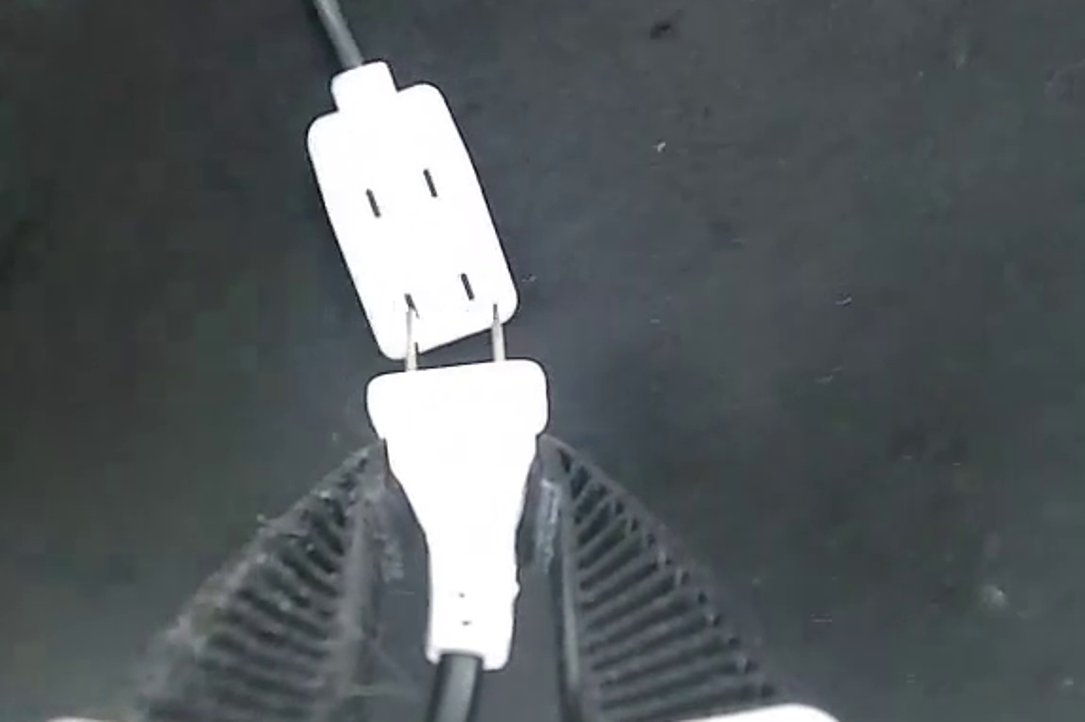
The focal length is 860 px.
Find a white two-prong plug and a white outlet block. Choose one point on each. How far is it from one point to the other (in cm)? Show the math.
White two-prong plug: pixel (460, 486), depth ≈ 12.2 cm
White outlet block: pixel (409, 212), depth ≈ 16.9 cm
Offset in the image plane ≈ 4.9 cm
Depth offset = 16.9 − 12.2 = 4.7 cm
Straight-line distance = √(offset in the image plane² + depth offset²) = √(4.9² + 4.7²) = 6.8 cm
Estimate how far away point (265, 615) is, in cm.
9.3
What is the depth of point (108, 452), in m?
0.189
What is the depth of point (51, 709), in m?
0.201
